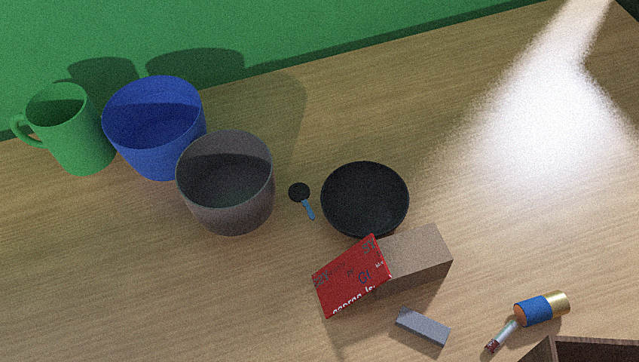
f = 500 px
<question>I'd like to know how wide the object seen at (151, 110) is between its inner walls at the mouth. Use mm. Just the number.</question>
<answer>120</answer>
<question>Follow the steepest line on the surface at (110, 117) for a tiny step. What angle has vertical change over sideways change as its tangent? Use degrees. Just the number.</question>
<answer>86</answer>
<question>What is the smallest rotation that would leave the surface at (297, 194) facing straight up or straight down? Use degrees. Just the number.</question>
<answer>0</answer>
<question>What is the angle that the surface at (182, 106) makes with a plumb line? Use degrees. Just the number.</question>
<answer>8</answer>
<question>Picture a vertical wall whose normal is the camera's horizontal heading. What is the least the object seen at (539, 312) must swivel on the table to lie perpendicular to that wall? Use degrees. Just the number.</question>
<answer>76</answer>
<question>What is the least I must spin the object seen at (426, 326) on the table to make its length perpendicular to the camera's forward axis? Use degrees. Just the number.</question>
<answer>28</answer>
